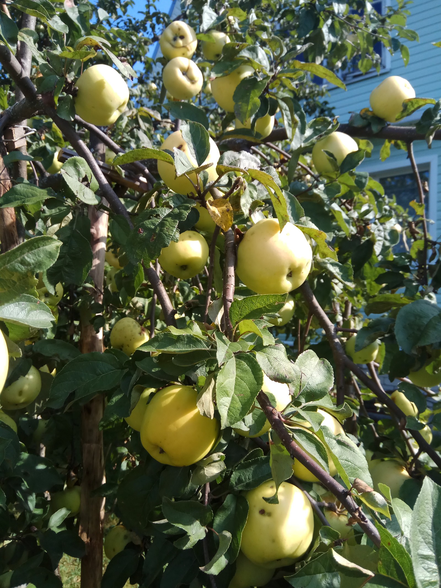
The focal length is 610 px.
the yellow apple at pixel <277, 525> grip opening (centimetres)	6.3
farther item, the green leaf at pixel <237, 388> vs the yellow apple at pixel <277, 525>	yellow apple
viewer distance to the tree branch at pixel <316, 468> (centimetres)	47.8
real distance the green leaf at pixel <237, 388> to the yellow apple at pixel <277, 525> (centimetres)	16.9
